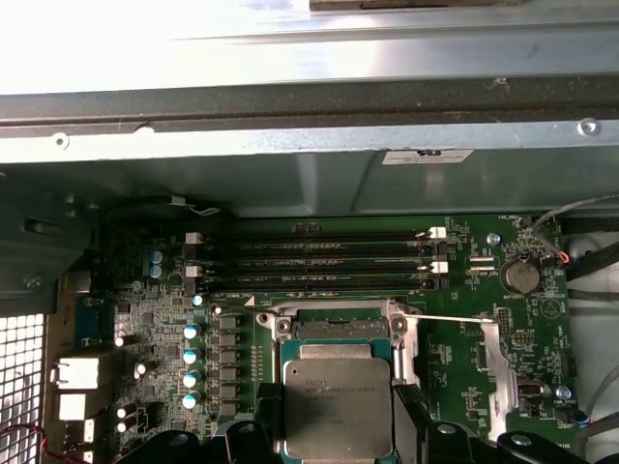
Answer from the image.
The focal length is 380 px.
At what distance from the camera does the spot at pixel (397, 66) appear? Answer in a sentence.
It's about 275 millimeters away.
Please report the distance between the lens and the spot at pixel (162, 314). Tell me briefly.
Around 244 millimeters.
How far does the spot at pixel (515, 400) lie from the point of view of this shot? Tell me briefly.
Roughly 170 millimeters from the viewpoint.
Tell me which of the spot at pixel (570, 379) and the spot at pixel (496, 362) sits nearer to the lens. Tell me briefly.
Looks like the spot at pixel (496, 362).
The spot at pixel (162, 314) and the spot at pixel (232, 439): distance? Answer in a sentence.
It's about 159 millimeters.
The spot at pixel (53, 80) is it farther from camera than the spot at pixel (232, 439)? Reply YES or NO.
YES
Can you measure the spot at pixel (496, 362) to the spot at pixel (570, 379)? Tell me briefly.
~90 millimeters
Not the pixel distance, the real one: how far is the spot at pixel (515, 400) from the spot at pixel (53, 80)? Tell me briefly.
approx 359 millimeters
